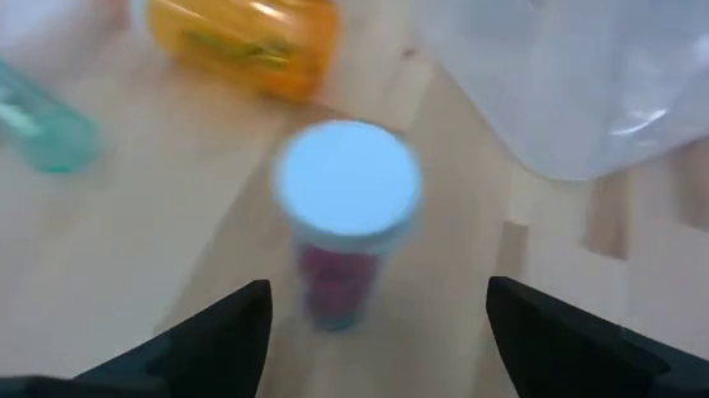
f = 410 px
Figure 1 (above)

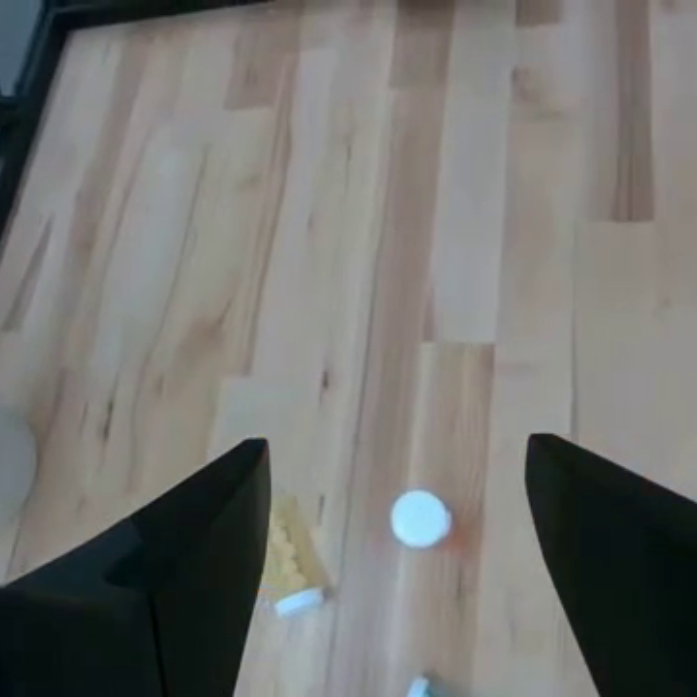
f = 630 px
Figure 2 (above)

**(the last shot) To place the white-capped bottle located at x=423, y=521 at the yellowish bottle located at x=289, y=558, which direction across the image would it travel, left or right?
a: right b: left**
b: left

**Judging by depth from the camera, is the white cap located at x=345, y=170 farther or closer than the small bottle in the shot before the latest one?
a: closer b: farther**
a: closer

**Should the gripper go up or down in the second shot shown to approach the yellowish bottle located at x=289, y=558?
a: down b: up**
a: down

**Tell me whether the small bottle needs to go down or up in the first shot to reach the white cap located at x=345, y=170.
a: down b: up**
a: down

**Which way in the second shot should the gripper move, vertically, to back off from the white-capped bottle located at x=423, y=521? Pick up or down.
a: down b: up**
b: up

